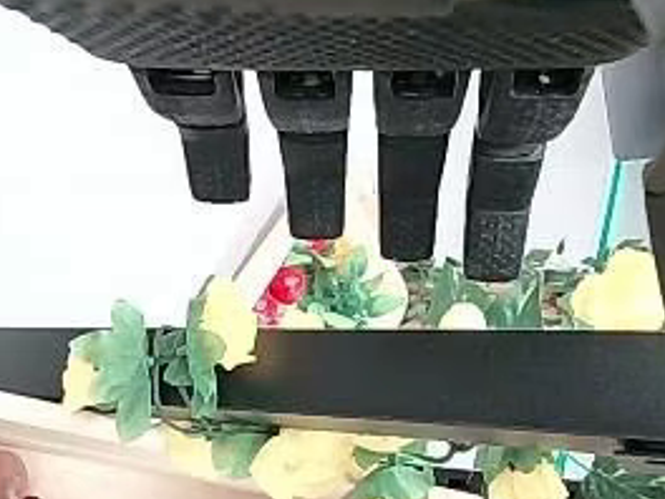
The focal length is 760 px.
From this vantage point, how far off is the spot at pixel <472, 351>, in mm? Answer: 224 mm
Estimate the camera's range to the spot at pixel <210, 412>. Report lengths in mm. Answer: 259 mm
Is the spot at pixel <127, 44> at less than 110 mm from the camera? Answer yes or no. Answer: yes
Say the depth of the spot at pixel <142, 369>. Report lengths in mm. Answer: 264 mm
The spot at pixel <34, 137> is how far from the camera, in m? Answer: 0.810 m
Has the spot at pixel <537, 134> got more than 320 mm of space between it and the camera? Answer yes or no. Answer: no
